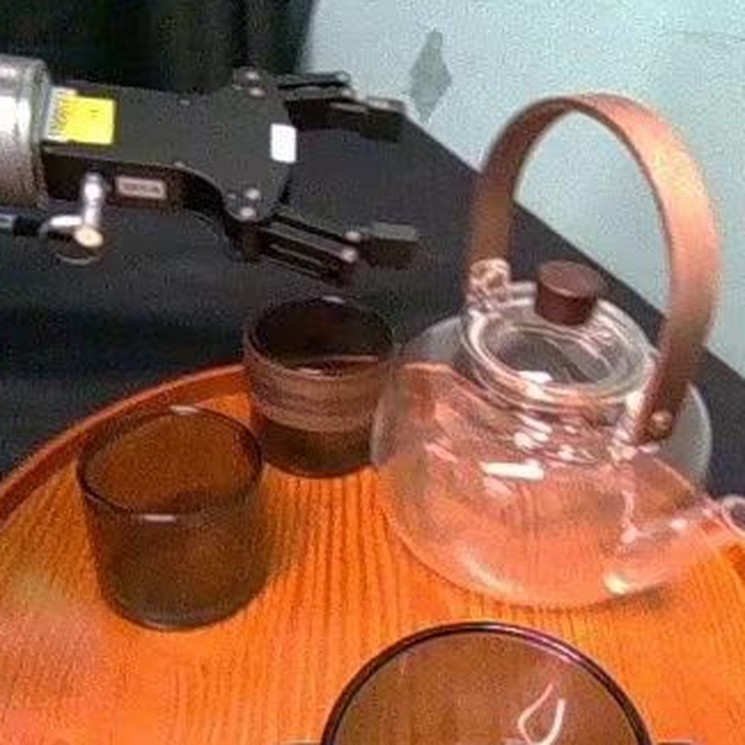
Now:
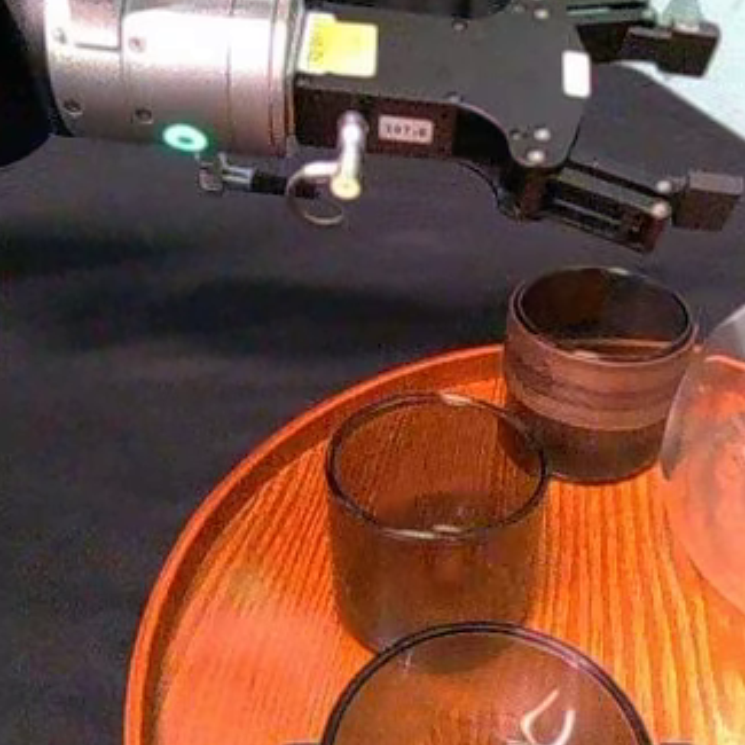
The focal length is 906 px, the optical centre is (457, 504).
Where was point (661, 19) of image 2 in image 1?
[359, 95]
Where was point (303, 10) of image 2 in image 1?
[48, 86]
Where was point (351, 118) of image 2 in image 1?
[93, 178]
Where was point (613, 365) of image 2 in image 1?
[328, 379]
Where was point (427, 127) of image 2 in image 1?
[159, 185]
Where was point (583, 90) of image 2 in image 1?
[289, 156]
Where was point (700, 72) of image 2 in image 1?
[394, 137]
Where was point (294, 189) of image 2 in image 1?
[45, 236]
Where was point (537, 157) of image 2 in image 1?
[248, 213]
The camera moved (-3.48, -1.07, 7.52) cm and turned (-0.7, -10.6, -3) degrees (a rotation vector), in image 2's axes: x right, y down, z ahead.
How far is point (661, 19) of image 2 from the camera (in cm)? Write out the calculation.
In image 1: (359, 95)
Lens distortion: small
Without the rotation = (359, 95) rotated by (0.7, 10.6, 3) degrees = (549, 82)
Shift in x = 549 − 661 = -112 px
Pixels from centre = 549 − 457 = 92 px
Depth = (focal length × move right − pixels from centre × move ahead) / shift = (906 × (-3.48) − 92 × 7.52) / (-112) = (-3152.88 − 691.84) / (-112) = -3844.72 / (-112) = 34.3 cm
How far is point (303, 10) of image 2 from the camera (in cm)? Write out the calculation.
In image 1: (48, 86)
Lens distortion: small
Without the rotation = (48, 86) rotated by (0.7, 10.6, 3) degrees = (255, 83)
Shift in y = 83 − 10 = 73 px
Pixels from centre = 83 − 504 = -421 px
Depth = (focal length × move down − pixels from centre × move ahead) / shift = (906 × (-1.07) − (-421) × 7.52) / 73 = (-969.42 − (-3165.92)) / 73 = 2196.5 / 73 = 30.1 cm
